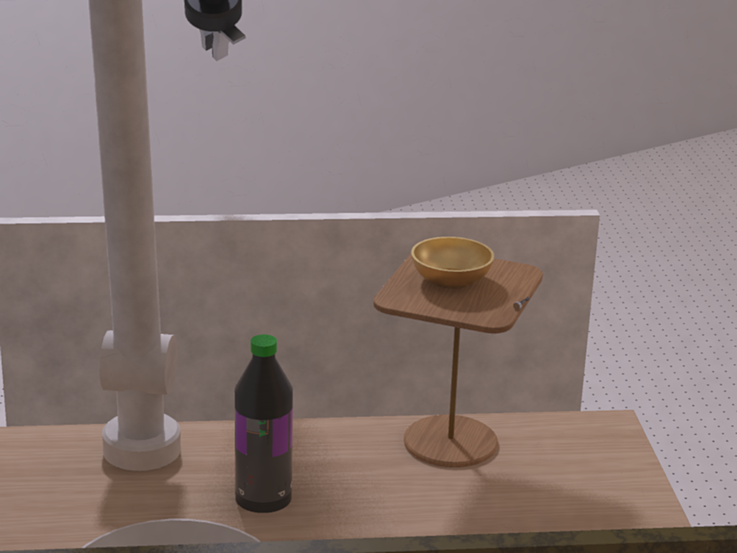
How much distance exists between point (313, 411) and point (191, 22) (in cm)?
61.0

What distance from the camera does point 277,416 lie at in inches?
72.66

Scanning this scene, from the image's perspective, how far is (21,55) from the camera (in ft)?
13.271

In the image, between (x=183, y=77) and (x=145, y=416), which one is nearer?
(x=145, y=416)

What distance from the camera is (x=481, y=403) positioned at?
2462mm

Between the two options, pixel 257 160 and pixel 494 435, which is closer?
pixel 494 435

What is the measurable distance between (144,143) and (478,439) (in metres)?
0.584

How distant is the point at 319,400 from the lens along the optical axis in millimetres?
2430

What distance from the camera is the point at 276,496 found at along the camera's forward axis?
1.891m

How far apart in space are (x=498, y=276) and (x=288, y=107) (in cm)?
264.8

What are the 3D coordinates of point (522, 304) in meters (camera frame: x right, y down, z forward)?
(0.183, 0.033, 1.915)

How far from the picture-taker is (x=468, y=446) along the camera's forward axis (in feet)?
6.656

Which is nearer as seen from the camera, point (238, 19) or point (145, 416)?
point (145, 416)

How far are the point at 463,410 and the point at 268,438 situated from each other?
0.663 metres

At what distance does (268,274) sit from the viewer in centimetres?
233.2

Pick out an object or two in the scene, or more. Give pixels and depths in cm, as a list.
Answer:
- bowl [452,261]: 199.5 cm

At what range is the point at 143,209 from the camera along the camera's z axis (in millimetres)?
1822

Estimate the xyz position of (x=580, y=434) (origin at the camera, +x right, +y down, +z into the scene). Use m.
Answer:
(0.272, 0.203, 2.079)
